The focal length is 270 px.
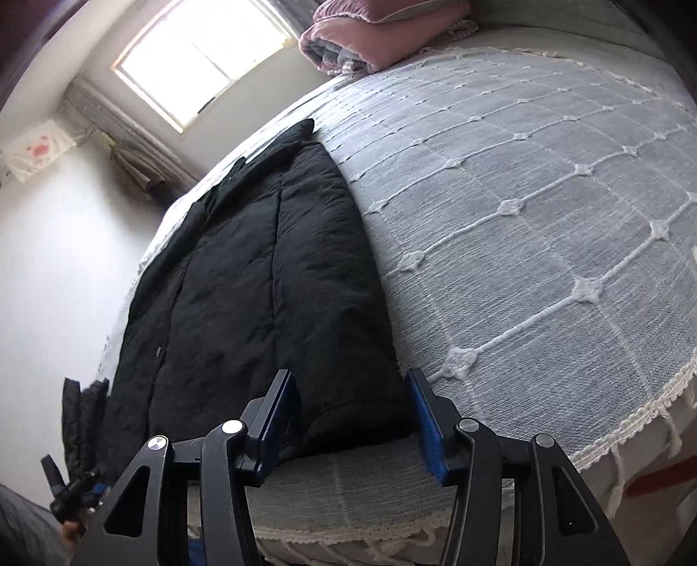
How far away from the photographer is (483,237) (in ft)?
0.453

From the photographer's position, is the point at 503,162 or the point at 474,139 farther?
the point at 474,139

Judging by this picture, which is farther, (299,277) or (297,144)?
(297,144)

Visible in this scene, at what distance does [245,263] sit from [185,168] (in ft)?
8.009

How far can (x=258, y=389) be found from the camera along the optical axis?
15.1 centimetres

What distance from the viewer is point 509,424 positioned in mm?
85

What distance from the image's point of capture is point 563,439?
69mm

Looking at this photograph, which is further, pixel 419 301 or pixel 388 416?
pixel 419 301

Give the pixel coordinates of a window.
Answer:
[201, 57]

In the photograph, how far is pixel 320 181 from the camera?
0.831 feet

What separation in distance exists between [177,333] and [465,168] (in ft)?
1.161

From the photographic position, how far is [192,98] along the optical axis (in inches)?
60.44

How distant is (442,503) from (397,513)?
2.0cm

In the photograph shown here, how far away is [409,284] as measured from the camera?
0.499ft

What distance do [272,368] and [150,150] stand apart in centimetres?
254.8

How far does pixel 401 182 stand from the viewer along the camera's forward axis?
209mm

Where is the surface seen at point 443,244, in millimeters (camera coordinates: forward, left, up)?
(152, -56, 36)

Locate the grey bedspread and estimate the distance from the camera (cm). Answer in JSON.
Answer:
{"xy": [544, 227], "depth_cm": 11.6}

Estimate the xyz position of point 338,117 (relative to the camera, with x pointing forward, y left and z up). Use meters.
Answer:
(0.448, 0.022, 0.376)
